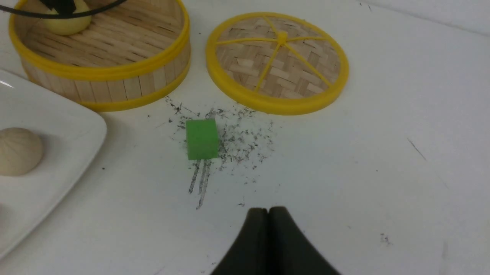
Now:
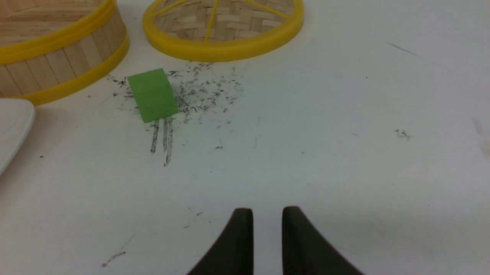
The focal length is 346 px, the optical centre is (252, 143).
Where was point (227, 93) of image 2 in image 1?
[260, 149]
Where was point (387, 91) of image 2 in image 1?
[388, 191]
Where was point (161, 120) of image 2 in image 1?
[202, 161]
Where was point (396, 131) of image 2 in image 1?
[381, 235]
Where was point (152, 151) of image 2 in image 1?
[190, 191]
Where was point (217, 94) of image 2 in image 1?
[252, 148]
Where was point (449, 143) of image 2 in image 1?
[417, 259]
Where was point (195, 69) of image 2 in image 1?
[239, 113]
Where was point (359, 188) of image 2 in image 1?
out of view
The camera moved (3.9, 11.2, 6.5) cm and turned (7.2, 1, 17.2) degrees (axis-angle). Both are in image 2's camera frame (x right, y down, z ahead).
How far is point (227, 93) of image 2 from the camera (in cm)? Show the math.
In image 1: (260, 149)
Lens distortion: small
Corrected for the turn = (260, 149) rotated by (-7.2, -1, -17.2) degrees = (262, 190)
Shift in y = 190 − 93 = 97 px
Pixels from centre = 190 − 143 = 47 px
Depth = (focal length × move down − pixels from centre × move ahead) ÷ shift = (346 × 11.2 − 47 × 6.5) ÷ 97 = (3875.2 − 305.5) ÷ 97 = 3569.7 ÷ 97 = 36.8 cm
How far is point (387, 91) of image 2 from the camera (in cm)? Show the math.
In image 1: (388, 191)
Lens distortion: small
Corrected for the turn = (388, 191) rotated by (-7.2, -1, -17.2) degrees = (398, 193)
Shift in y = 193 − 91 = 102 px
Pixels from centre = 193 − 143 = 50 px
Depth = (focal length × move down − pixels from centre × move ahead) ÷ shift = (346 × 11.2 − 50 × 6.5) ÷ 102 = (3875.2 − 325) ÷ 102 = 3550.2 ÷ 102 = 34.8 cm
